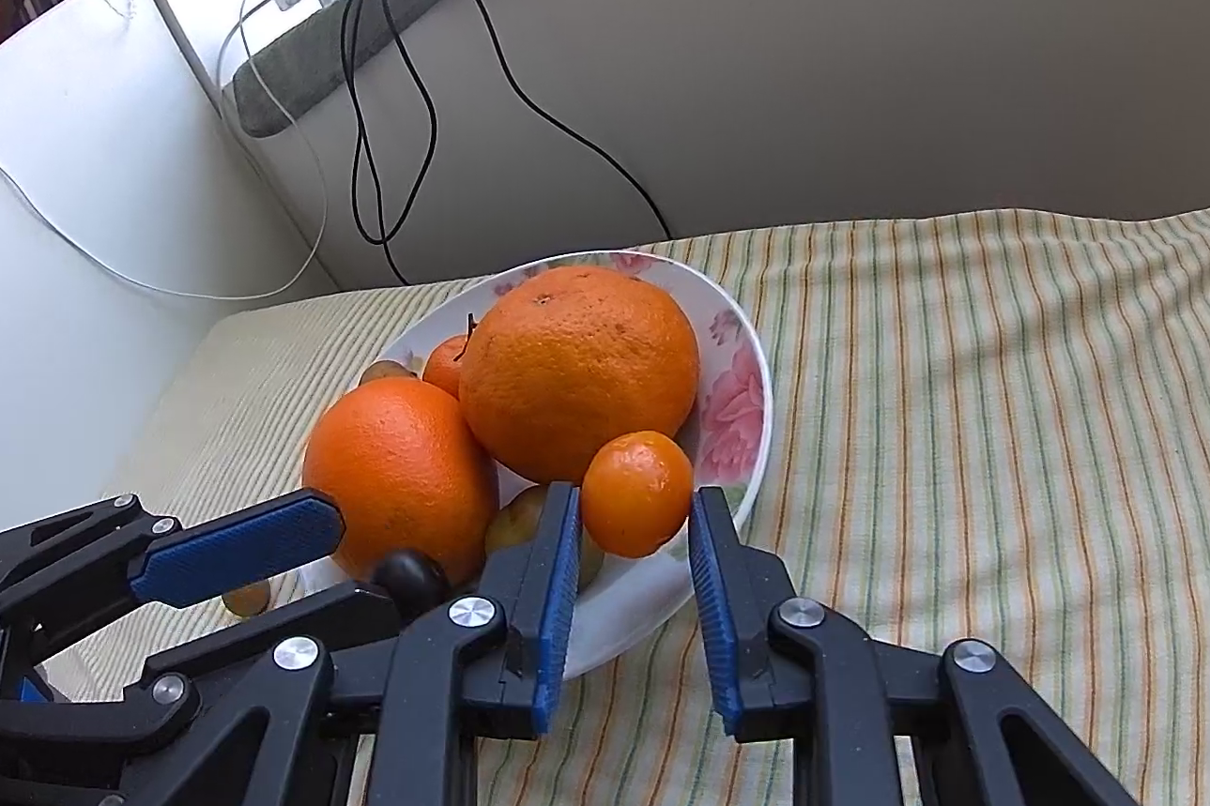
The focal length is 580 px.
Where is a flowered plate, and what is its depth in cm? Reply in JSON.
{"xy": [727, 434], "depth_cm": 16.3}
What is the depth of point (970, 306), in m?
0.188
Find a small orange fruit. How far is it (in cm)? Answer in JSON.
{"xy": [637, 485], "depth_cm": 11.4}
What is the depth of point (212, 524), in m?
0.107
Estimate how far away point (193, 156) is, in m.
0.446
